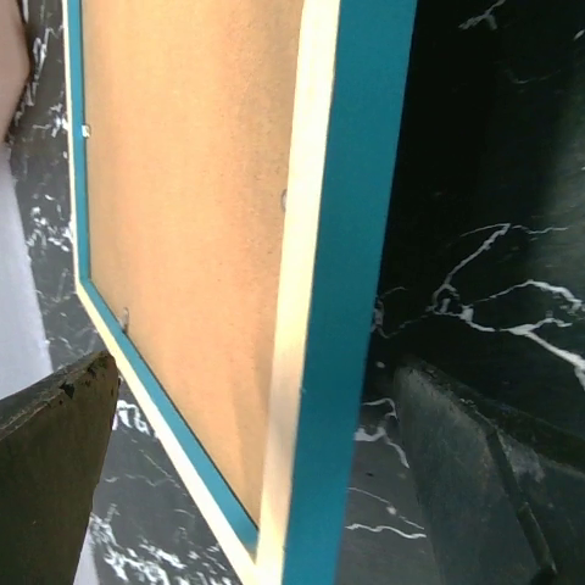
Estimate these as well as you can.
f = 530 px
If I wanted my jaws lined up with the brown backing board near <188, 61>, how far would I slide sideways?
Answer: left by 2.6 cm
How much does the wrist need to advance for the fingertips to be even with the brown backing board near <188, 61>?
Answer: 11.6 cm
